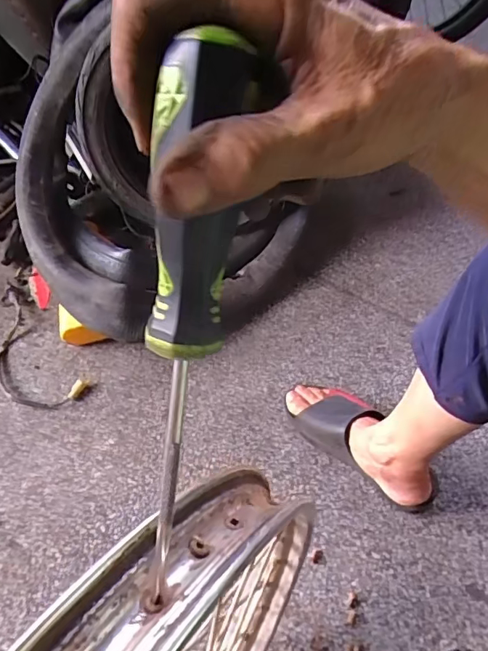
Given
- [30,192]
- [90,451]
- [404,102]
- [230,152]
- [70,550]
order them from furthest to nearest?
[30,192], [90,451], [70,550], [404,102], [230,152]

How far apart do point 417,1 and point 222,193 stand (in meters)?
1.409

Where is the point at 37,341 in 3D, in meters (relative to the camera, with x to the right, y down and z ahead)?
(-0.346, 0.027, 0.839)

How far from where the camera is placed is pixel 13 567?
63.0 centimetres

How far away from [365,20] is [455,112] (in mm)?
47

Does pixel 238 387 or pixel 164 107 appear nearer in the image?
pixel 164 107

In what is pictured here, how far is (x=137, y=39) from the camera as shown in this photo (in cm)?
14.7

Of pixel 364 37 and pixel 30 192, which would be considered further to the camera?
pixel 30 192

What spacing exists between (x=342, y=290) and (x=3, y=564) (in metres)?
0.678

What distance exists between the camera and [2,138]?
1084mm

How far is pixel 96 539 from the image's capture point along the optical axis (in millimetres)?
651

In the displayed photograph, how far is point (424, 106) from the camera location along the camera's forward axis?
165 mm

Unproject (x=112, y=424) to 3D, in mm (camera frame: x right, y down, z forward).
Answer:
(-195, 148, 745)

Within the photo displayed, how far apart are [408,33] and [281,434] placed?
636mm

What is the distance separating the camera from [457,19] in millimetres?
1434

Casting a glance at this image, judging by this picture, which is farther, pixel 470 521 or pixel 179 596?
pixel 470 521

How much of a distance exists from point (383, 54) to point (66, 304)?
0.713m

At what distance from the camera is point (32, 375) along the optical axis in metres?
0.795

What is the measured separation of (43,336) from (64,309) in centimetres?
8.3

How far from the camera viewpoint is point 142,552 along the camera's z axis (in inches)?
9.36

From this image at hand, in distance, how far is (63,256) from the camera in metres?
0.803

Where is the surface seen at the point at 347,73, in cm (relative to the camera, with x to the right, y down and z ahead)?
(3.2, -7.7, 15.3)

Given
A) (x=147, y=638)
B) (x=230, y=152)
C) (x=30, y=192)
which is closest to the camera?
(x=230, y=152)
